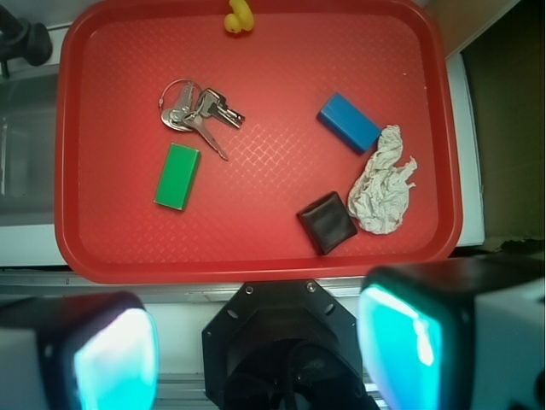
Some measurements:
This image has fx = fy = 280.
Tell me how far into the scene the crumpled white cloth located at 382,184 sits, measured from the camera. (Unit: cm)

30.1cm.

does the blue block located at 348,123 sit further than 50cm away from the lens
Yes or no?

No.

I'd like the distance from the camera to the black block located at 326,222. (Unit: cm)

28.8cm.

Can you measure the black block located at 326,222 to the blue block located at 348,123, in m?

0.110m.

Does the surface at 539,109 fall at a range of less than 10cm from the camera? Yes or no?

No.

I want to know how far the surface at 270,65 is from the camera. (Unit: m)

0.313m.

